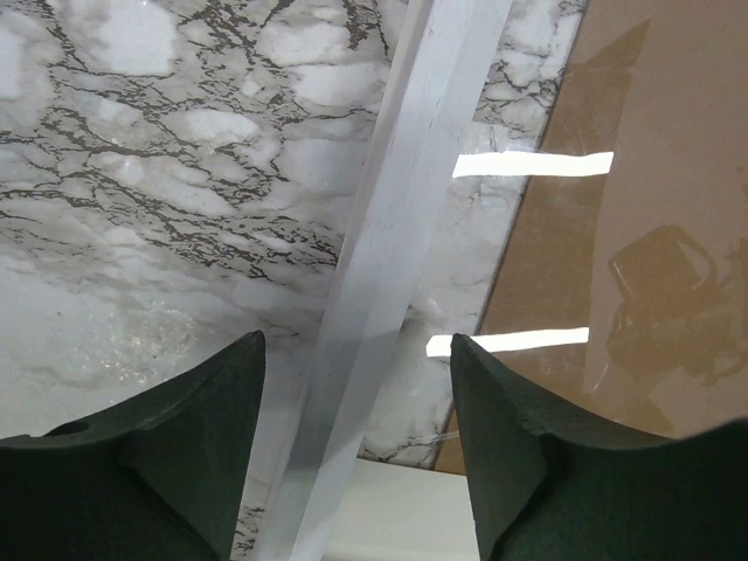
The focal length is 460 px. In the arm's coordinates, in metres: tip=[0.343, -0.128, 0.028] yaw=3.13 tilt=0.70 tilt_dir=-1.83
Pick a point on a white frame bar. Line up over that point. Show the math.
White frame bar: pixel (448, 43)
Spot straight below the gripper: (356, 342)
Error right in the picture ~ 0.029 m
Error up in the picture ~ 0.092 m
Picture right, in the arm's axes = (cos(yaw), sin(yaw)) = (cos(3.13), sin(3.13)) = (-1.000, 0.012)
Picture up, in the arm's axes = (-sin(yaw), cos(yaw)) = (-0.012, -1.000)
Move = error right * picture right + error up * picture up = 0.029 * (-1.000, 0.012) + 0.092 * (-0.012, -1.000) = (-0.030, -0.092) m
Goal = tip + move = (0.343, -0.128) + (-0.030, -0.092) = (0.313, -0.220) m
Distance to move = sqrt((-0.030)**2 + (-0.092)**2) = 0.097 m
Lined up to begin with (within 0.02 m)? 0.097 >= 0.02, so no
